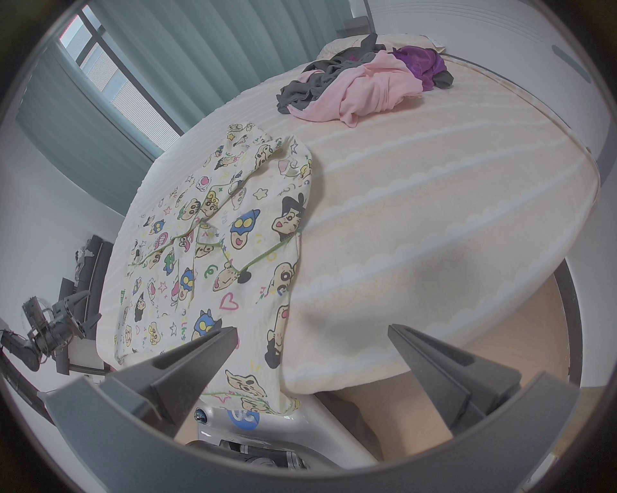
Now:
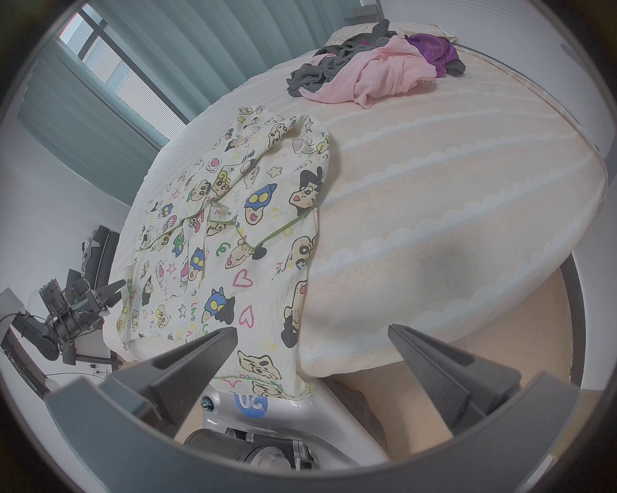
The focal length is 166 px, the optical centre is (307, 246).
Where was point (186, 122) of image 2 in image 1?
[180, 134]
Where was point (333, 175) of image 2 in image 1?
[316, 198]
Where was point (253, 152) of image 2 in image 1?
[241, 172]
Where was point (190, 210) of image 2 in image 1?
[180, 229]
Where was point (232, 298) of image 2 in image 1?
[219, 319]
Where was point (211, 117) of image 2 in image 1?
[204, 130]
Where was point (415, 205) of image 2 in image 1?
[395, 229]
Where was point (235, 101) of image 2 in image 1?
[227, 115]
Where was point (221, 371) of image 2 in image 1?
[211, 387]
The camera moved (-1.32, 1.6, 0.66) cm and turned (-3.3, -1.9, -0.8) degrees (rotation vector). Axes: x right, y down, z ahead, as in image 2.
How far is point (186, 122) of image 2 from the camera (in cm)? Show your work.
Same point in image 1: (180, 134)
Lens distortion: too large to triangulate
Depth by eye ≈ 115.2 cm
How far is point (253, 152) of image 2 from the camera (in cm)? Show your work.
Same point in image 1: (241, 172)
Lens distortion: too large to triangulate
Depth by eye ≈ 25.6 cm
